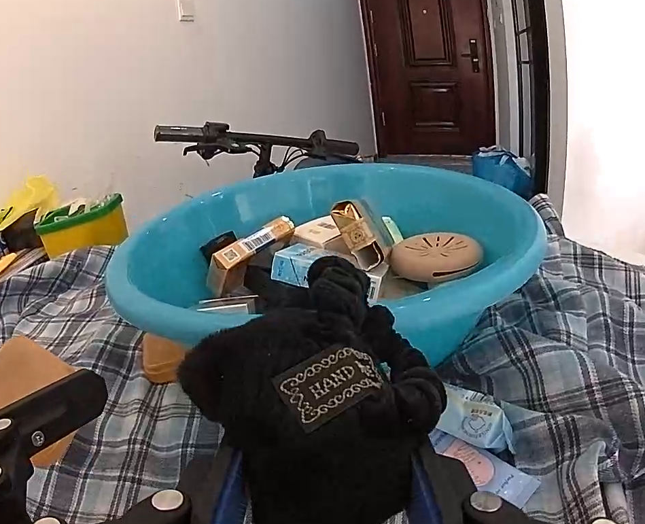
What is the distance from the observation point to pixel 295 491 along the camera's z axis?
8.4 centimetres

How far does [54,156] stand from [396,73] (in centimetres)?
364.8

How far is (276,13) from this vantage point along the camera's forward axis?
189.2 cm

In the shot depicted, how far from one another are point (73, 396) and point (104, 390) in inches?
0.60

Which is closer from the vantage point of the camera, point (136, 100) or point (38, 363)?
point (38, 363)

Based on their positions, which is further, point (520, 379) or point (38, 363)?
point (520, 379)

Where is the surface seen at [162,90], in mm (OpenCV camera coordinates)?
(-496, -556, 1178)

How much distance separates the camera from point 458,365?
262 mm

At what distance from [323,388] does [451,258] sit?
254 mm

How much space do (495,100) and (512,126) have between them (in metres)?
0.859

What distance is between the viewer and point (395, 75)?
12.510 feet

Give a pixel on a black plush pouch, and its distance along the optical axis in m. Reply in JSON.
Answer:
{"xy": [316, 431], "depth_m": 0.087}

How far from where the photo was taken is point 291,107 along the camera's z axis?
2.149 m

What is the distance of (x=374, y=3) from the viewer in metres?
3.518

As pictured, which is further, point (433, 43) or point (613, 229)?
point (433, 43)

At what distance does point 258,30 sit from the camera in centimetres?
174.0

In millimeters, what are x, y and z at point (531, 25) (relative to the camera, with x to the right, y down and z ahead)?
(1199, -1421, 1935)

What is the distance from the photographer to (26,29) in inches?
26.29
